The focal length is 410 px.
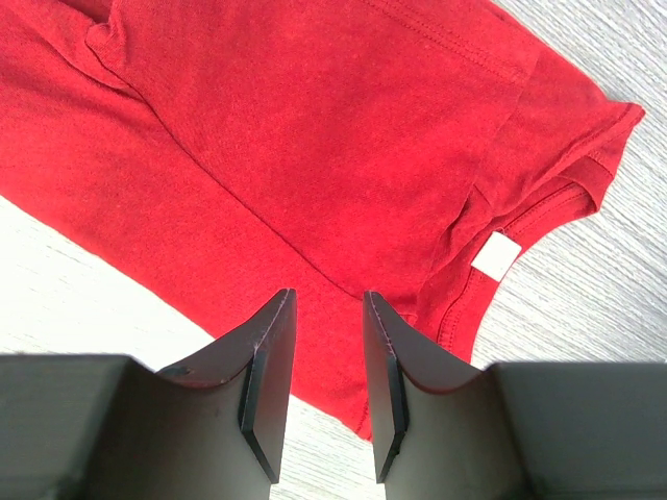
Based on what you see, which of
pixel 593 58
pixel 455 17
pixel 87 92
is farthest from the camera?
pixel 593 58

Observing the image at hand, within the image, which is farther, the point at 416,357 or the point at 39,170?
the point at 39,170

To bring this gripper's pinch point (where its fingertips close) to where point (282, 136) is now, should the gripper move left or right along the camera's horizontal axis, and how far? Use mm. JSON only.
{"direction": "left", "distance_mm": 26}

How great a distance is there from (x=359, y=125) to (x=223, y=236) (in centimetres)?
9.8

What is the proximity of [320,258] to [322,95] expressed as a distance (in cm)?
9.1

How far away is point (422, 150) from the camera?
0.771 ft

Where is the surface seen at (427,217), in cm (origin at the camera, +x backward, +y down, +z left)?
(-24.3, -1.9, -5.5)

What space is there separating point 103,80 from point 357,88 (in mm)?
129

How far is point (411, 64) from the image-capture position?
225mm

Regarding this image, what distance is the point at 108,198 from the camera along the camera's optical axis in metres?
0.21

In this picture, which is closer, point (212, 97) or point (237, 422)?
point (237, 422)

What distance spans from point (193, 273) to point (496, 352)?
0.680ft

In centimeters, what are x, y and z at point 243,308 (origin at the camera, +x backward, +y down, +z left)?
(-24.0, 3.5, 5.4)

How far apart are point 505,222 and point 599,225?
0.07 metres

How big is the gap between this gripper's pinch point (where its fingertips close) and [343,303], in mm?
96

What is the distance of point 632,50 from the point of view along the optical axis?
247 millimetres

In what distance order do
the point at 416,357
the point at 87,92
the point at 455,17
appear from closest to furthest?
the point at 416,357 < the point at 87,92 < the point at 455,17

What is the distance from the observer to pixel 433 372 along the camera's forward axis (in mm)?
75

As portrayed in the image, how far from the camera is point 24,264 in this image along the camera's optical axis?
0.22 m

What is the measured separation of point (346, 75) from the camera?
0.22m

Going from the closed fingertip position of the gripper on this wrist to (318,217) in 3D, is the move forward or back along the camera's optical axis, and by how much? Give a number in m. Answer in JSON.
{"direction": "forward", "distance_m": 0.086}

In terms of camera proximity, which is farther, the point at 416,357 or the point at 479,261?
the point at 479,261

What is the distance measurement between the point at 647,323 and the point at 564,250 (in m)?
0.10

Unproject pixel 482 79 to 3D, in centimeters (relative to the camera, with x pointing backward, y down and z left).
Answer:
(-23.2, -9.7, -8.4)

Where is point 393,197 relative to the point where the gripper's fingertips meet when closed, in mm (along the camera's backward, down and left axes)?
(-89, -48, -37)

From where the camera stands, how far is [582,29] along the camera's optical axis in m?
0.24

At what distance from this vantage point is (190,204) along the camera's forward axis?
220 mm
